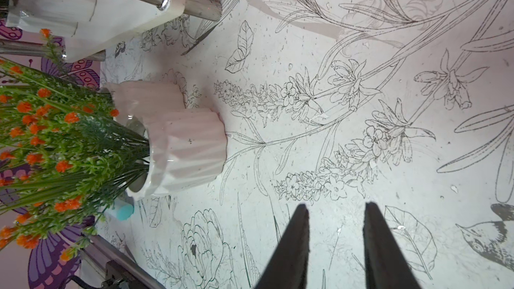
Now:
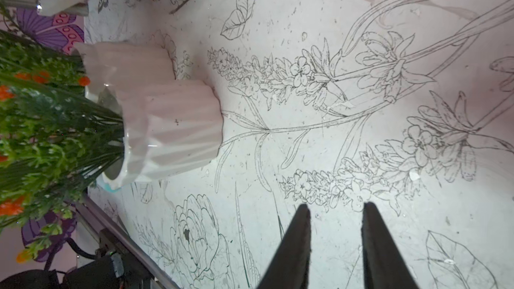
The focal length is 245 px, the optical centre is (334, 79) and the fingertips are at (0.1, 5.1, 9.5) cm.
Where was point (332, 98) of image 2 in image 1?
[313, 112]
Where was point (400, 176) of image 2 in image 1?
[363, 166]
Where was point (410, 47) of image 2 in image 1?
[364, 70]
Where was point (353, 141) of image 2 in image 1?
[329, 143]
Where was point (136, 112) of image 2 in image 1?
[158, 133]
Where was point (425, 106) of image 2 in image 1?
[376, 111]
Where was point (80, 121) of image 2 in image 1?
[116, 142]
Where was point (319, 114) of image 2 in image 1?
[303, 126]
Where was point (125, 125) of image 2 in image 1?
[150, 144]
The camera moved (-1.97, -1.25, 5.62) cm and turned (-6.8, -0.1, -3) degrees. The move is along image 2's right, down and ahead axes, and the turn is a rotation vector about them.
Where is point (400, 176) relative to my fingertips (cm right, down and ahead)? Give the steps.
Same point in image 1: (363, 166)
Lens distortion: small
Without the rotation = (363, 166) rotated by (6.8, 0.1, 3) degrees = (359, 136)
Disparity in x = 359 - 400 = -41 px
Pixels from centre = 359 - 334 = 25 px
Depth = (focal length · move right - pixels from centre · move ahead) / disparity = (245 · (-1.97) - 25 · 5.62) / (-41) = (-482.65 - 140.5) / (-41) = -623.15 / (-41) = 15.2 cm
Right of the camera ≈ 4.1 cm
Down from the camera ≈ 5.6 cm
From the fingertips = (right, down, depth) - fingertips = (4.1, 5.6, 15.2) - (0.1, 5.1, 9.5) = (4.0, 0.5, 5.7) cm
Between the fingers? no
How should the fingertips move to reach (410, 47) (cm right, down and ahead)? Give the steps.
Same point in image 1: (364, 70)
Lens distortion: small
Without the rotation = (364, 70) rotated by (6.8, 0.1, 3) degrees = (366, 42)
Disparity in x = 366 - 410 = -44 px
Pixels from centre = 366 - 334 = 32 px
Depth = (focal length · move right - pixels from centre · move ahead) / disparity = (245 · (-1.97) - 32 · 5.62) / (-44) = (-482.65 - 179.84) / (-44) = -662.49 / (-44) = 15.1 cm
Right of the camera ≈ 4.7 cm
Down from the camera ≈ -1.8 cm
From the fingertips = (right, down, depth) - fingertips = (4.7, -1.8, 15.1) - (0.1, 5.1, 9.5) = (4.6, -6.9, 5.6) cm
Between the fingers? no
